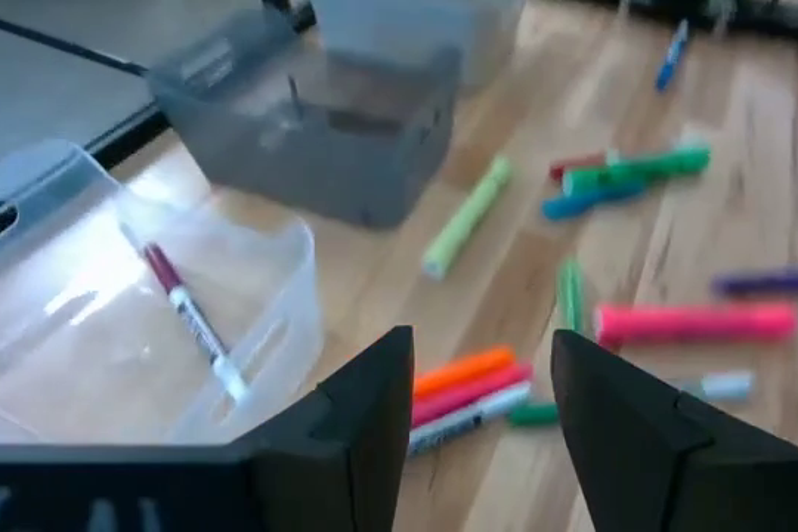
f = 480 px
Suppose the pink marker at (x=693, y=321) got nudged directly away from the orange marker at (x=463, y=368). Would it move to the left or right in the image?
Right.
In an unmirrored copy of the camera image, which side of the orange marker at (x=463, y=368) would the pink marker at (x=693, y=321) appear on: right or left?
Right.
